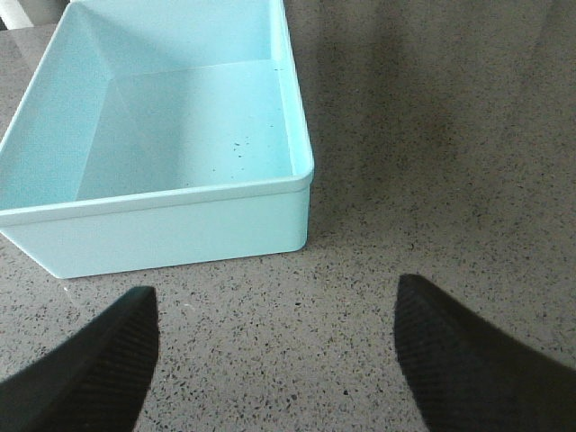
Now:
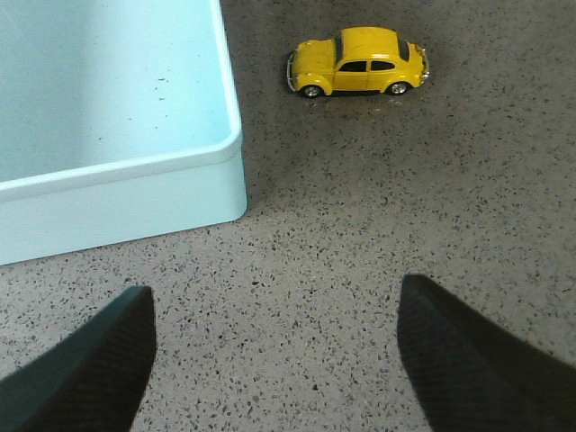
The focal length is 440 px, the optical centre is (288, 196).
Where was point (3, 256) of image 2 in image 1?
[98, 265]
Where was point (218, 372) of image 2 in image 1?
[263, 372]
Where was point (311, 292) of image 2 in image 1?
[345, 314]
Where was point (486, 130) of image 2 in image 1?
[500, 196]
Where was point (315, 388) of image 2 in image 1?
[345, 393]
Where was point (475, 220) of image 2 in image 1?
[490, 267]
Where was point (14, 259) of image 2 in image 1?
[106, 269]
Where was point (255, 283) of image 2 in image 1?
[297, 304]
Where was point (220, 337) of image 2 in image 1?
[266, 345]
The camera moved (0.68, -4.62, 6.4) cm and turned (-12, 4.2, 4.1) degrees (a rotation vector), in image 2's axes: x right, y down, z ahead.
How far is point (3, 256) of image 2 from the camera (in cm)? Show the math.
Same point in image 1: (98, 265)
Lens distortion: small
With the camera's turn undone = (98, 265) rotated by (12, -4.2, -4.1) degrees = (64, 188)
Parallax in y = 188 - 256 = -68 px
Pixels from centre = 188 - 196 = -8 px
Depth = (focal length · move down - pixels from centre · move ahead) / parallax = (440 · (-4.62) - (-8) · 6.4) / (-68) = (-2032.8 - (-51.2)) / (-68) = -1981.6 / (-68) = 29.1 cm
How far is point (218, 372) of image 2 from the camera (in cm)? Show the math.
Same point in image 1: (263, 372)
Lens distortion: small
With the camera's turn undone = (263, 372) rotated by (12, -4.2, -4.1) degrees = (242, 275)
Parallax in y = 275 - 372 = -97 px
Pixels from centre = 275 - 196 = 79 px
Depth = (focal length · move down - pixels from centre · move ahead) / parallax = (440 · (-4.62) - 79 · 6.4) / (-97) = (-2032.8 - 505.6) / (-97) = -2538.4 / (-97) = 26.2 cm
